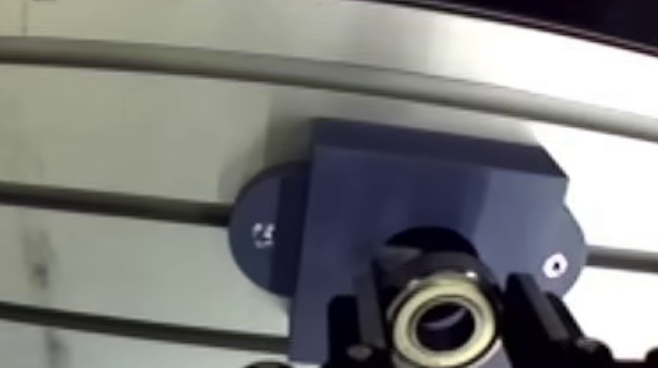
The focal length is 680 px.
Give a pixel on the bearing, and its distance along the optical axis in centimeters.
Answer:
(441, 322), 17.7 centimeters

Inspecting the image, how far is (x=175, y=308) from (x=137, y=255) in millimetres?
24

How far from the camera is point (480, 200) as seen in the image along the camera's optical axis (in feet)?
0.63

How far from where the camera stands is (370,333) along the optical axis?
14.3 centimetres

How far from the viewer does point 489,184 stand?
18.9cm

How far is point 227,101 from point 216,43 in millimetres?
19

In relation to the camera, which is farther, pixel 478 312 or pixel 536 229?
pixel 536 229

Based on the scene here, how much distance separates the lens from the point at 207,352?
0.24m

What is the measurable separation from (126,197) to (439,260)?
0.11 metres

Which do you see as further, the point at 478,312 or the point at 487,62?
the point at 487,62

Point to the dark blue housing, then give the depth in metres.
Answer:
(420,197), 0.190 metres

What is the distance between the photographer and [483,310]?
171mm

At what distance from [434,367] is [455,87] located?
3.36 inches

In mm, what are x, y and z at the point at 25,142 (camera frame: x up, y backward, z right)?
(15, -205, -98)

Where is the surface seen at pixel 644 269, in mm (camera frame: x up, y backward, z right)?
(-31, -234, 118)

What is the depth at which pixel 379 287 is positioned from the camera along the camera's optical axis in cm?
17.2

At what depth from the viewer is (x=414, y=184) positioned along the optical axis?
189 millimetres

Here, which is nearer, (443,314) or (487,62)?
(443,314)

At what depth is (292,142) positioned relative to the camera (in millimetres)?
209
